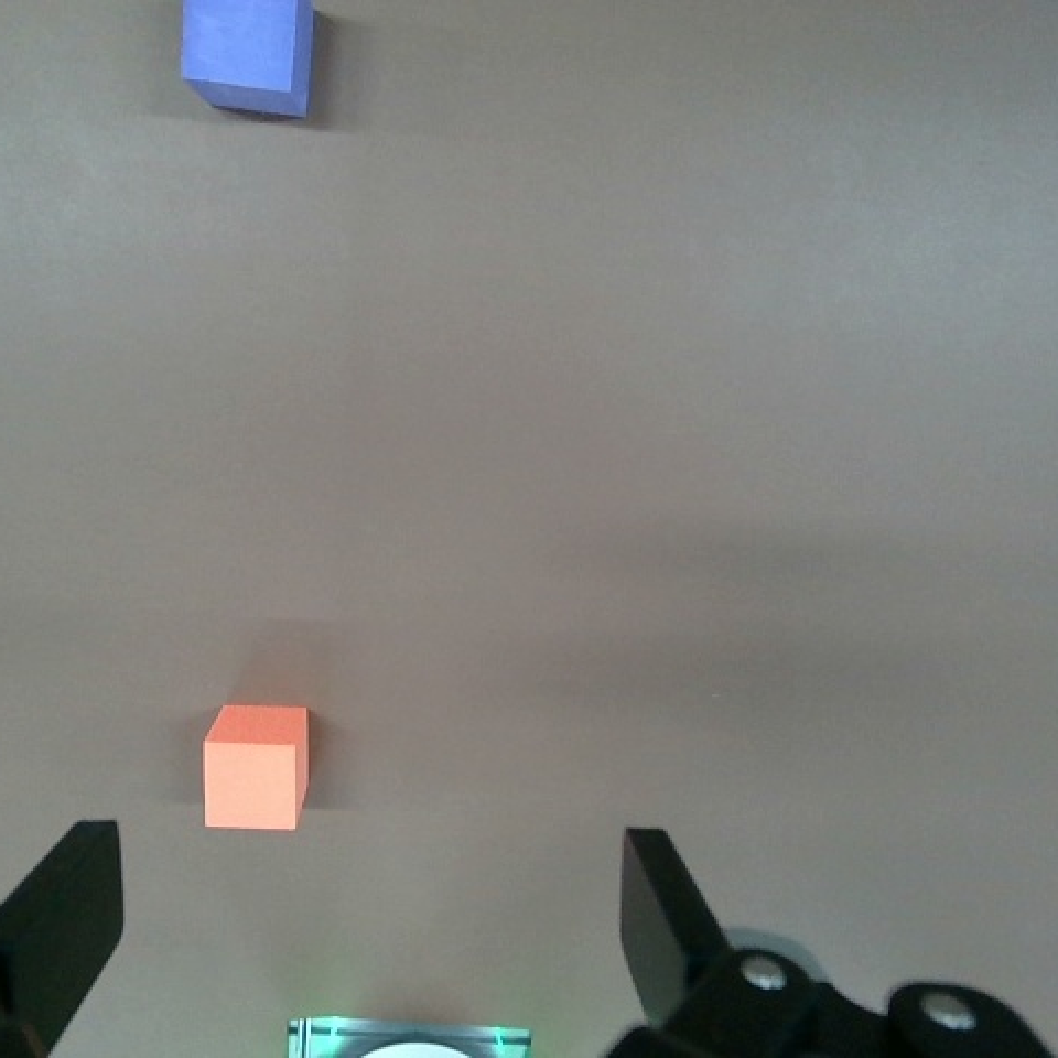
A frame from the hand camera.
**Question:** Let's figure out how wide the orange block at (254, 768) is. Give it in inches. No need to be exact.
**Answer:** 3 inches

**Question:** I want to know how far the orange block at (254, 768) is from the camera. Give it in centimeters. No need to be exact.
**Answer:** 57 centimeters

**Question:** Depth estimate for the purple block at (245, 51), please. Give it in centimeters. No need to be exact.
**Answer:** 46 centimeters

